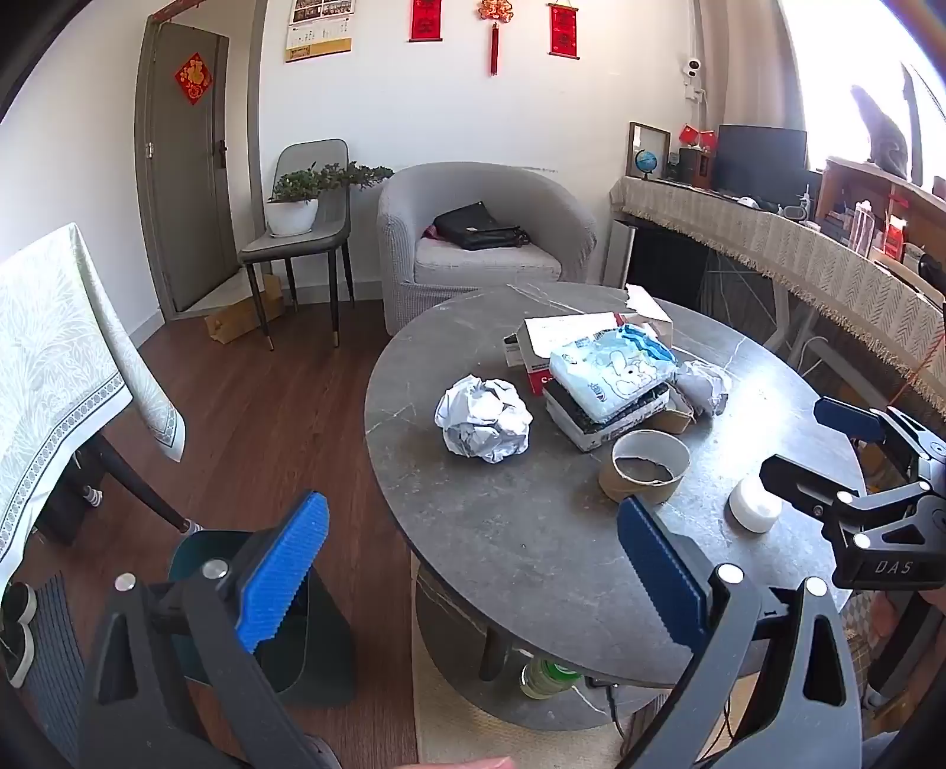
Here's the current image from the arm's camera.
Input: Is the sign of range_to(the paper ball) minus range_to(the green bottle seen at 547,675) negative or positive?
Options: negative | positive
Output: negative
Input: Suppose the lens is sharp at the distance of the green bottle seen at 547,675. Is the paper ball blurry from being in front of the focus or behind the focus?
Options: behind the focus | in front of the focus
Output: in front of the focus
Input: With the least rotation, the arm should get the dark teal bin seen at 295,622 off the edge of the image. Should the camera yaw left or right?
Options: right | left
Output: right
